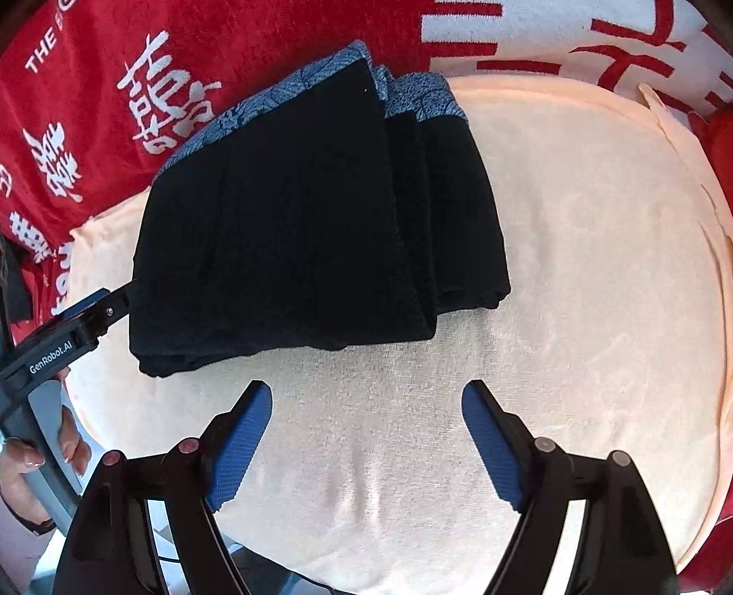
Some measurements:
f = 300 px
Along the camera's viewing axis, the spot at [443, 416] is 165 mm out.
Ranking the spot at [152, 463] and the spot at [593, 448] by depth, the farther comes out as the spot at [593, 448].
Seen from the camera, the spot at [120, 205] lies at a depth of 373 mm.
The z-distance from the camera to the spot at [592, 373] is 139 mm.
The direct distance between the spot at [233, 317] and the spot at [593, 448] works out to 234 mm.
